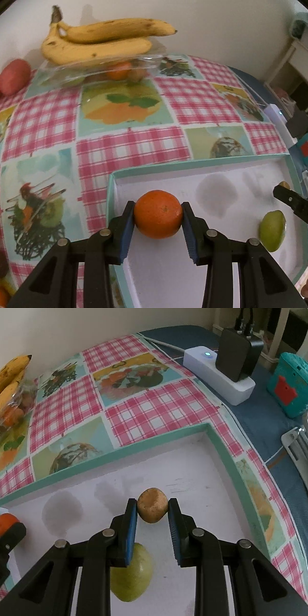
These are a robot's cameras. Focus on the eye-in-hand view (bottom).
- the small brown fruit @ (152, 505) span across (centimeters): 2.5
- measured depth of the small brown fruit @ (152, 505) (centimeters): 10.9
